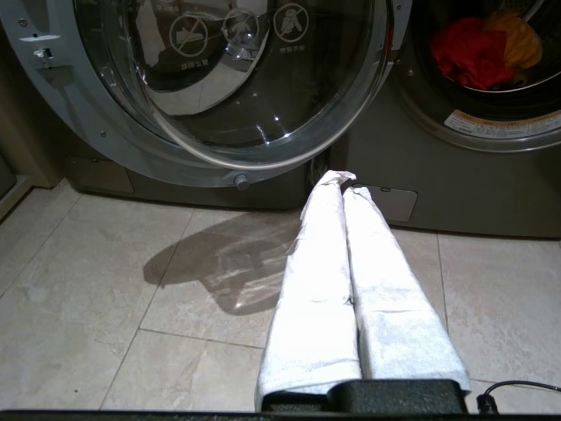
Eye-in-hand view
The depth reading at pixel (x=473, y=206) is 92.8 centimeters.
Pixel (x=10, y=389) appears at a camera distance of 80.0 centimeters.
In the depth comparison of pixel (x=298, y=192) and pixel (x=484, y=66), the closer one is pixel (x=484, y=66).
